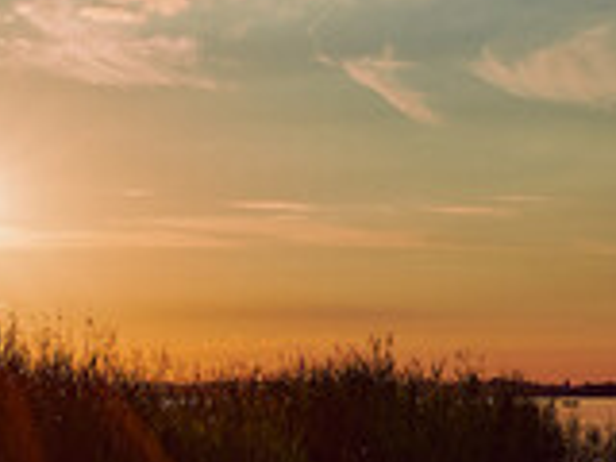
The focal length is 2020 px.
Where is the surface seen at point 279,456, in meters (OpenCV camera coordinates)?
(-0.50, 4.07, 37.00)

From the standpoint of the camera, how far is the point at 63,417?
31797mm

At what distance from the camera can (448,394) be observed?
4281 centimetres

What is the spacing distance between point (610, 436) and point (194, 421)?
14284mm

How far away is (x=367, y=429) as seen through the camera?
4124 centimetres

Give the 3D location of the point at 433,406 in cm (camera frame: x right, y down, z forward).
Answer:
(260, 366, 4230)

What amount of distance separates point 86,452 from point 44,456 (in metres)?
1.07

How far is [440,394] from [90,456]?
12.2 metres

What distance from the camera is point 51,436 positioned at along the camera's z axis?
103 feet

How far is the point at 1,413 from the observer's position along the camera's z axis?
99.8ft

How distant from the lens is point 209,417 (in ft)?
126

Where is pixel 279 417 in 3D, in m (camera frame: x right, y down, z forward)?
(-0.54, 3.63, 39.80)

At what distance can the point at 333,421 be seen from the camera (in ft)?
135

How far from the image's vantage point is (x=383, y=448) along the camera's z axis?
135 feet

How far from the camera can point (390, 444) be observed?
1619 inches
